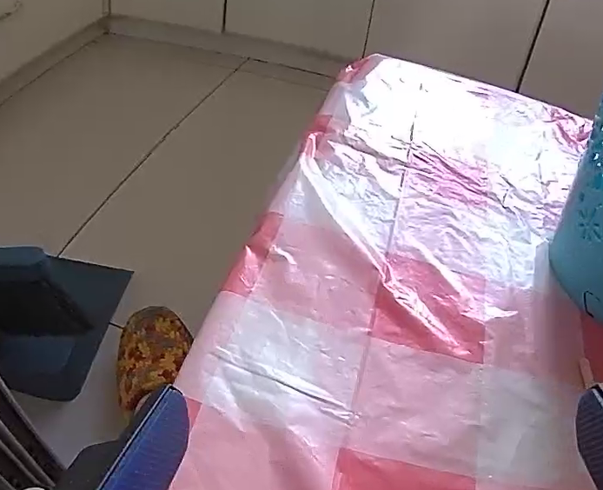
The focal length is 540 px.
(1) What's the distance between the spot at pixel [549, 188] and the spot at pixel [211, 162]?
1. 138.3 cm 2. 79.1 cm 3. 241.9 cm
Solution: 2
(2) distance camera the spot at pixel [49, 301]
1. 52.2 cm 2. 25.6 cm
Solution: 1
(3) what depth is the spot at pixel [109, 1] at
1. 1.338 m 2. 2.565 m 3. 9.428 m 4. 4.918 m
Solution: 1
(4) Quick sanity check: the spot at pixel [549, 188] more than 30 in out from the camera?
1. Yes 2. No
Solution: 2
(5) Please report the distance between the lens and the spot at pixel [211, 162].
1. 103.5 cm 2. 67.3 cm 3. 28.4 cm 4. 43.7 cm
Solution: 1
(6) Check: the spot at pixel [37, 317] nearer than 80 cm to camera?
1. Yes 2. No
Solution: 1
